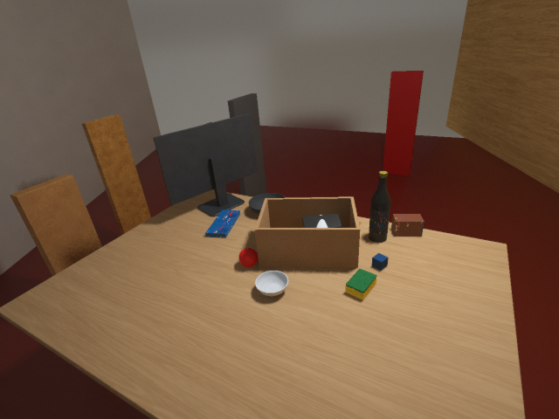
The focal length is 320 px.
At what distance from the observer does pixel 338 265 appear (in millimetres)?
1212

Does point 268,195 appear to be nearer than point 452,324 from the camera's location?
No

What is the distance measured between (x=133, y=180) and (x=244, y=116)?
3.957 ft

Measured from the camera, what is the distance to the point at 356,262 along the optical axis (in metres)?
1.20

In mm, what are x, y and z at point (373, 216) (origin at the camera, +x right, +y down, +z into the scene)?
(382, 30, 1297)

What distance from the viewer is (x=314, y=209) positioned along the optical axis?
1.39m

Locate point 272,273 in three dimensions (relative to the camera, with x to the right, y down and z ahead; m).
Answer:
(-0.024, 0.235, 1.167)

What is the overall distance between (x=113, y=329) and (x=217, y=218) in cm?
68.4

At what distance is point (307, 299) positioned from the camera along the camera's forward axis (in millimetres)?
1079

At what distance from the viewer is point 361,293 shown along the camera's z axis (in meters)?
1.05

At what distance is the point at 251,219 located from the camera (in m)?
1.59

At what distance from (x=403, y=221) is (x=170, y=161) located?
106.5 cm

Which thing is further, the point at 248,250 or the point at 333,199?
the point at 333,199

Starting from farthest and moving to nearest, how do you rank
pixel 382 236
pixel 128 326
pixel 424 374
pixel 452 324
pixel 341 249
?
pixel 382 236, pixel 341 249, pixel 128 326, pixel 452 324, pixel 424 374

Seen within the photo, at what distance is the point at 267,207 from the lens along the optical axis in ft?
4.58

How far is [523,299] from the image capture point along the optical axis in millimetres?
2028

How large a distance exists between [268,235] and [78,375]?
149.3cm
